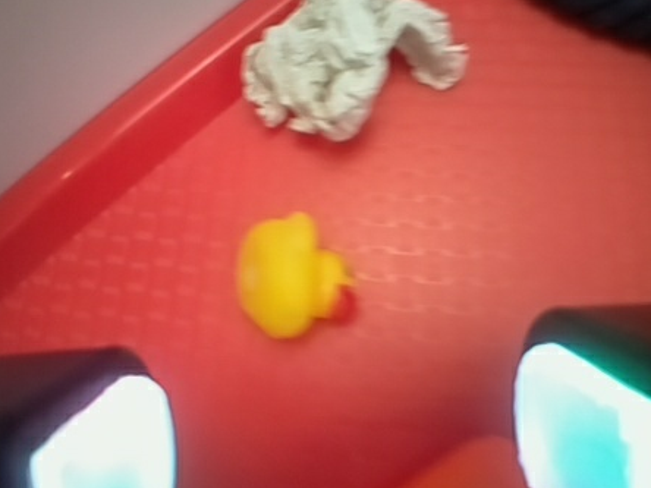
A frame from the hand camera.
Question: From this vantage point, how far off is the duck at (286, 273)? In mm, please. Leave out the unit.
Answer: 124

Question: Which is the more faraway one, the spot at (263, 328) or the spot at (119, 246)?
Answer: spot at (119, 246)

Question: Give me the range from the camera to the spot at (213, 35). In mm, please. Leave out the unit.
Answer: 153

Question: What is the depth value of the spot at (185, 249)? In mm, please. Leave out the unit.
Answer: 152

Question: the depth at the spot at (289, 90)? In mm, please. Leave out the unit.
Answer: 137

